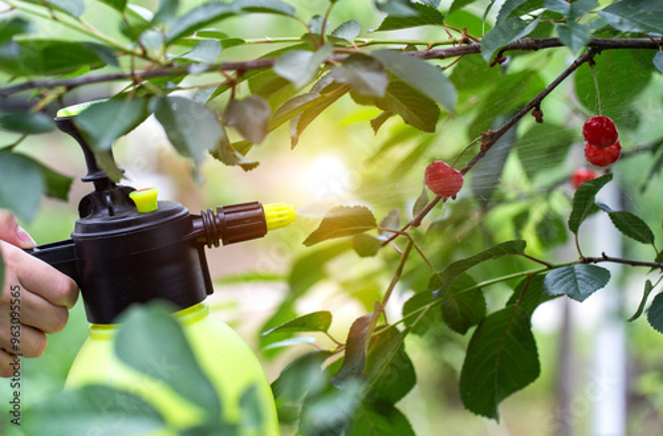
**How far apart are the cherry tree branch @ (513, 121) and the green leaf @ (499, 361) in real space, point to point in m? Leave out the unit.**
0.18

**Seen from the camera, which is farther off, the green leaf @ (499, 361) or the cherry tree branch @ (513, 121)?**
green leaf

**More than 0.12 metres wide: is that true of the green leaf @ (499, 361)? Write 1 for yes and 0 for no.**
0

